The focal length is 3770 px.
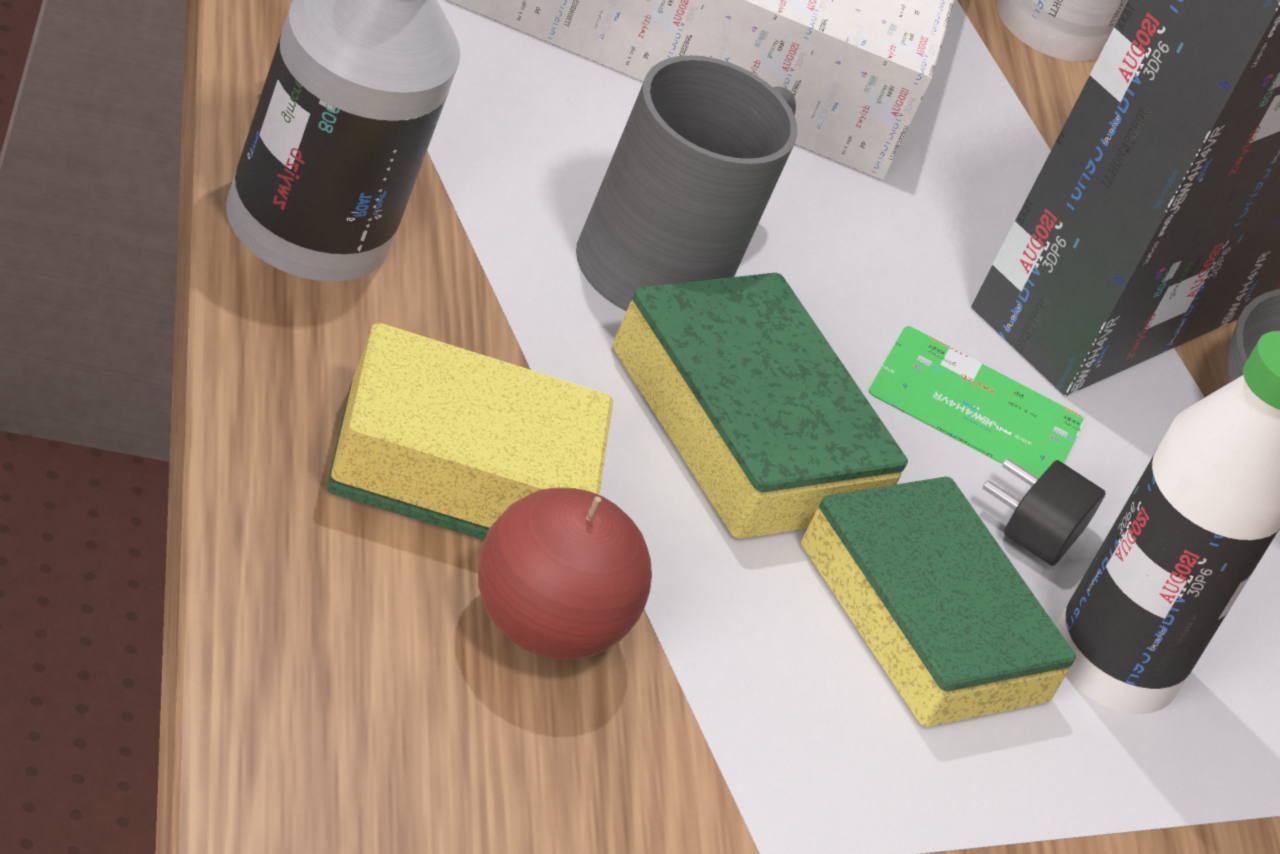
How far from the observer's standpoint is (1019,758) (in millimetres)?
1434

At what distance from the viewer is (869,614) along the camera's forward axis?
1.446 meters

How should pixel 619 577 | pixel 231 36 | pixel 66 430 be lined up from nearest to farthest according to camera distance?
pixel 619 577 < pixel 231 36 < pixel 66 430

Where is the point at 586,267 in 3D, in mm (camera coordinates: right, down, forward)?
(-22, -66, 1556)

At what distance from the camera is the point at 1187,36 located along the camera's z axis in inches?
59.05

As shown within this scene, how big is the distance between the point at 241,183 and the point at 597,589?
255mm

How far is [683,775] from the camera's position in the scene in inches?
53.99

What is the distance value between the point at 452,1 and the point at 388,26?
23.1 cm

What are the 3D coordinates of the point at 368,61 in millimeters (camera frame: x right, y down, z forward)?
(-103, -139, 1436)

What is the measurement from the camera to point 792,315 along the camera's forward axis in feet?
5.016

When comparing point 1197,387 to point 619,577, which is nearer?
point 619,577

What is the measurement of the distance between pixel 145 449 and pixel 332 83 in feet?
3.330

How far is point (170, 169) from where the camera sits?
7.429 feet

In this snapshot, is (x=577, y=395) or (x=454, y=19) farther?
(x=454, y=19)

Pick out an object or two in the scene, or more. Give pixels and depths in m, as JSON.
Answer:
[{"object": "card", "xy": [975, 403], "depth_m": 1.579}, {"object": "mug", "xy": [683, 186], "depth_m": 1.505}]

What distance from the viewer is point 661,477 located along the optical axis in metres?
1.484

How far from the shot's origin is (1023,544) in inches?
59.70

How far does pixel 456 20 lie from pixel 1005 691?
1.372ft
